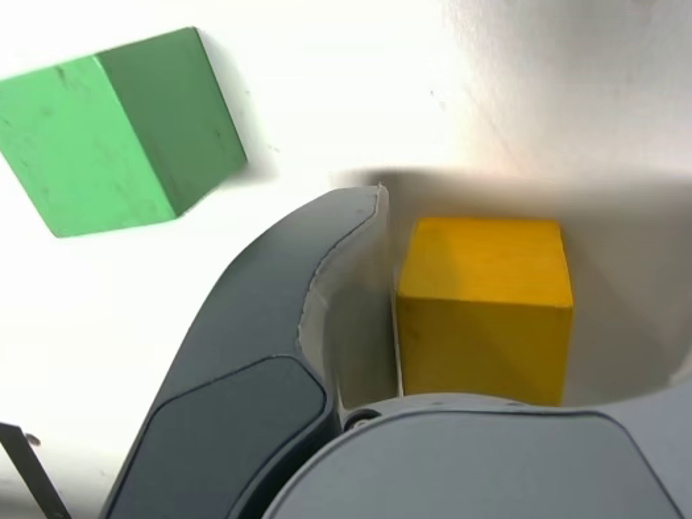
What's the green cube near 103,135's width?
3.9 centimeters.
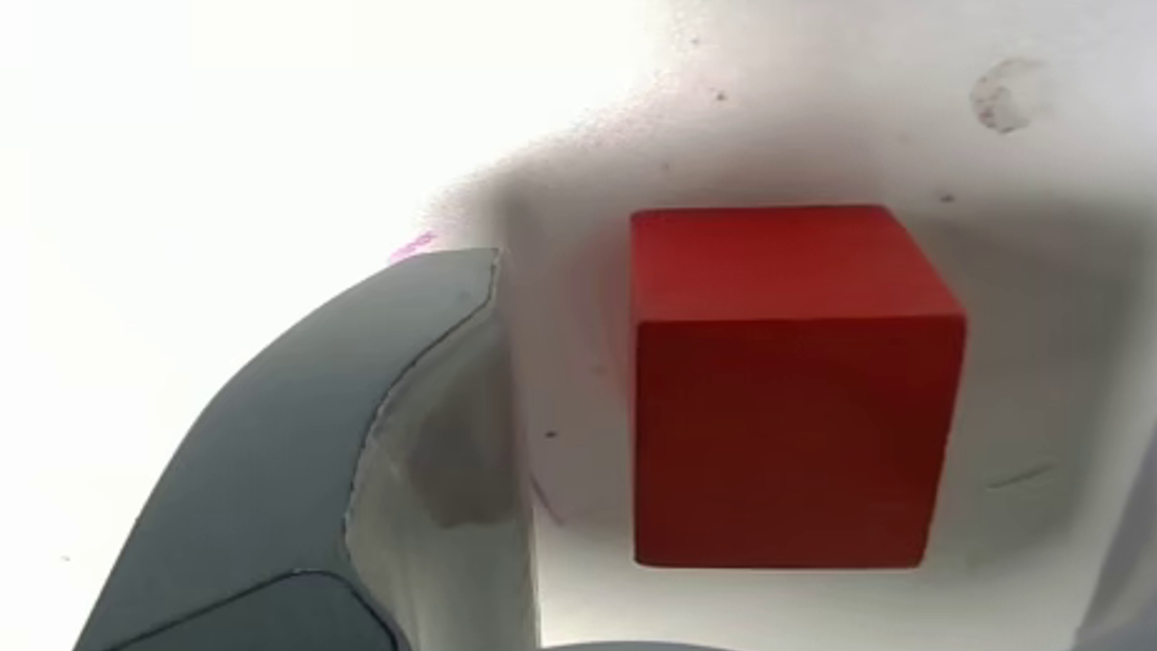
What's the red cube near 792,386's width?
4.0 centimeters.
